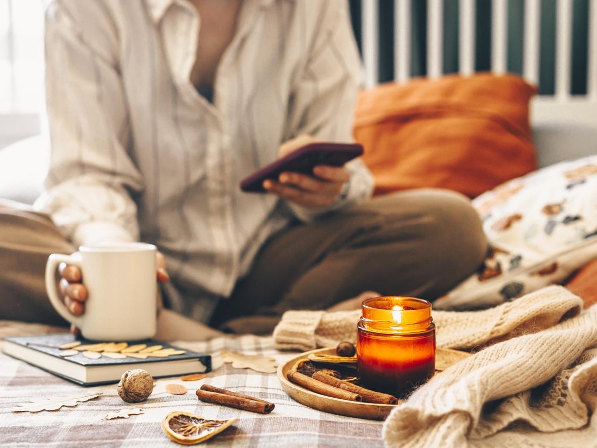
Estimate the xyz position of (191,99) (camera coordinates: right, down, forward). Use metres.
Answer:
(-0.17, -0.20, 1.13)

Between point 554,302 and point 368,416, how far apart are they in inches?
10.2

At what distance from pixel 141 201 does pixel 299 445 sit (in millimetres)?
735

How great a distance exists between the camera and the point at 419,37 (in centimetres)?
214

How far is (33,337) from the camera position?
2.74 ft

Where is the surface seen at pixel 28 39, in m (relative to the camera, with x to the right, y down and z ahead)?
(-0.98, -0.67, 2.56)

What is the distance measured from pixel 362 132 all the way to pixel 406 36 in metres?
0.55

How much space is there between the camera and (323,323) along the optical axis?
84cm

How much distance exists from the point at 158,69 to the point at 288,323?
1.69ft

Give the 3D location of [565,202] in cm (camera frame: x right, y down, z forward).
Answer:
(44, -4, 119)

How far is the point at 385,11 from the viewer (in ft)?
7.08

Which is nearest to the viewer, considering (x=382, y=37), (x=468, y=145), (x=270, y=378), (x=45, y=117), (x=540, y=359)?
(x=540, y=359)

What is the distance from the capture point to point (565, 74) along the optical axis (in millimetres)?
2064

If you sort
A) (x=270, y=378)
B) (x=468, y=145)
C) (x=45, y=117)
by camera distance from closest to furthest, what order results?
(x=270, y=378) → (x=45, y=117) → (x=468, y=145)

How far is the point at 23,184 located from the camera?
153 cm

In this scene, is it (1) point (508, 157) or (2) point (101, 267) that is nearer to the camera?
(2) point (101, 267)

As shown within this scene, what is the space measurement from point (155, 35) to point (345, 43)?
1.14 ft

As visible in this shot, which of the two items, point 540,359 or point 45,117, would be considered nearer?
point 540,359

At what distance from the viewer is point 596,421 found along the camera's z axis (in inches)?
21.9

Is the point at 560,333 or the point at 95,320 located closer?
the point at 560,333

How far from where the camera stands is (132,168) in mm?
1141

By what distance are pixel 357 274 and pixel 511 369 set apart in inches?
23.1

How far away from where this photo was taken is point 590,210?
1144 mm
